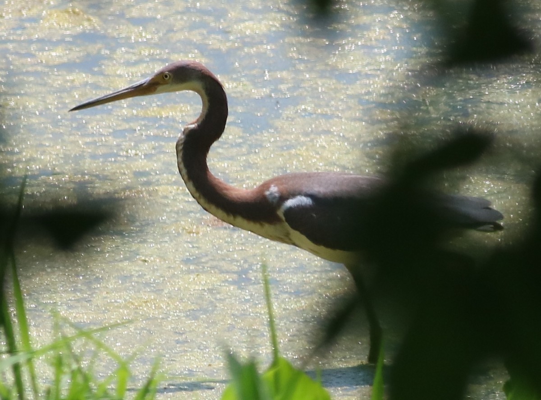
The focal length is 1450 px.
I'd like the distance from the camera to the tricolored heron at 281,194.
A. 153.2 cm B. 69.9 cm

A

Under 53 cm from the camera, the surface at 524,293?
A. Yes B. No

B

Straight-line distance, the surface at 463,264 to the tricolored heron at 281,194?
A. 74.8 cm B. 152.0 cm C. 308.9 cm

A

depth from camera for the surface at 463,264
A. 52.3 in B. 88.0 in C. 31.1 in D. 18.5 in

C

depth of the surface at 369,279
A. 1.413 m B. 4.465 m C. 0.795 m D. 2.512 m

C

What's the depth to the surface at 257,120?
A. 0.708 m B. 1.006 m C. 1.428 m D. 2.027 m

D

